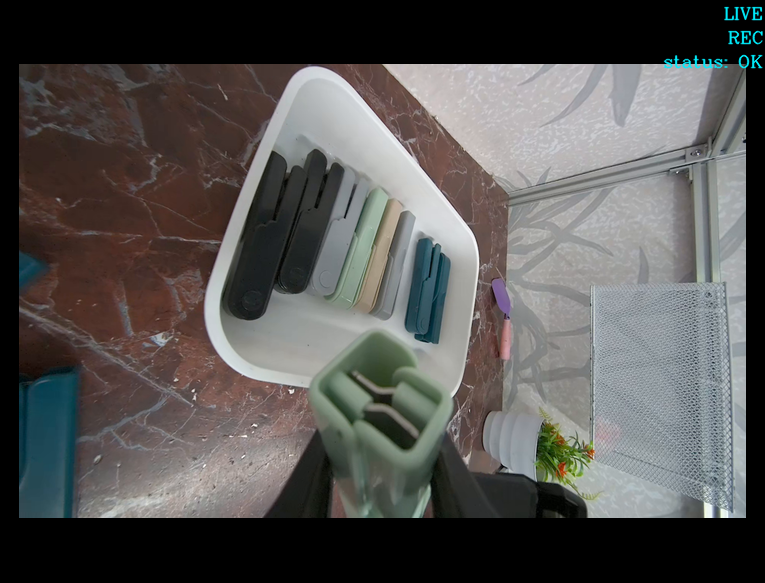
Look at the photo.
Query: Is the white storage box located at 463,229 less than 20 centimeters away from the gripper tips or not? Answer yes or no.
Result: No
